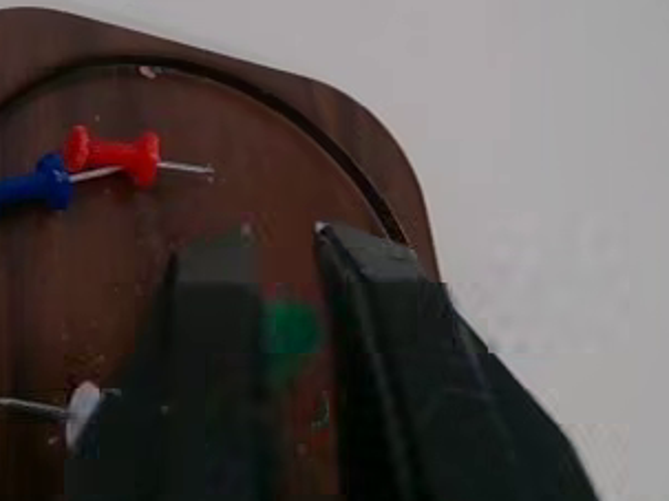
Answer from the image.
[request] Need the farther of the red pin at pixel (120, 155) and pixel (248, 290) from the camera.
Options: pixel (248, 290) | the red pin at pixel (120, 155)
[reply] the red pin at pixel (120, 155)
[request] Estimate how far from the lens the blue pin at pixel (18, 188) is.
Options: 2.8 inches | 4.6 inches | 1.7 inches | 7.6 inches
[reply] 4.6 inches
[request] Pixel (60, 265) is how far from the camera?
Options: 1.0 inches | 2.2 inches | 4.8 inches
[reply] 4.8 inches
